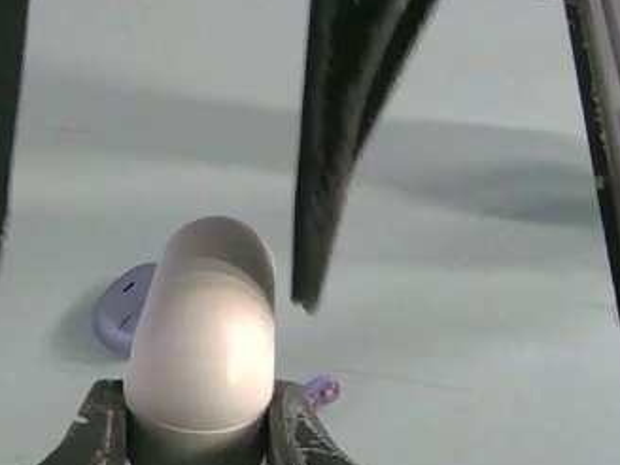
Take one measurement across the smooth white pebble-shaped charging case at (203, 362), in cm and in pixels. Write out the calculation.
Actual size ≈ 2.4 cm
Edges: (131, 351), (274, 373)
Apparent size = √((274 - 131)² + (373 - 351)²) = 145 px
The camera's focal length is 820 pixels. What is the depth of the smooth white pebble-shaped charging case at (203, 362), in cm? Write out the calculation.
Distance from the camera = focal length · actual size / apparent size = 820 · 2.4 / 145 = 13.6 cm
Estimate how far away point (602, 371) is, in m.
0.488
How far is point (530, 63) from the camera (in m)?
0.669
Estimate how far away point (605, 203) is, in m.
0.577
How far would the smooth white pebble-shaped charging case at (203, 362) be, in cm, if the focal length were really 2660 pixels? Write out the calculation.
Distance from the camera = focal length · actual size / apparent size = 2660 · 2.4 / 145 = 44.0 cm
